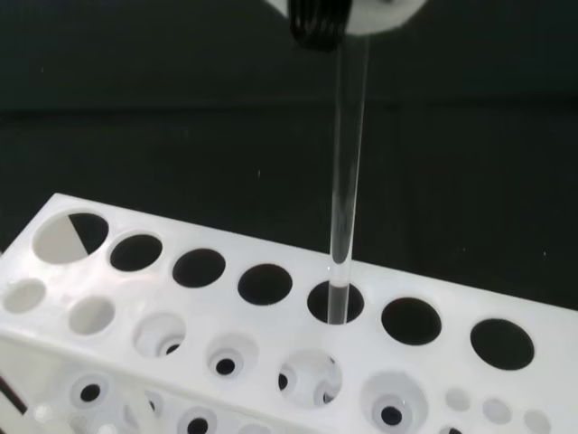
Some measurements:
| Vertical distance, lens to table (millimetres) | 266 |
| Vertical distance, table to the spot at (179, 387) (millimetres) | 88 |
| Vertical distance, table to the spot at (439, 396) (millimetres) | 90 |
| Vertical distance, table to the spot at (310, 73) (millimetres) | 0 |
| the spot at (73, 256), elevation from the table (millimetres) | 65 |
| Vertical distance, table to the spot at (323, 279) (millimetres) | 89 |
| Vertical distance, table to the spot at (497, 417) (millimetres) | 87 |
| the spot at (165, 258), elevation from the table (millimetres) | 89 |
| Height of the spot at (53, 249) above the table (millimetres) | 79 |
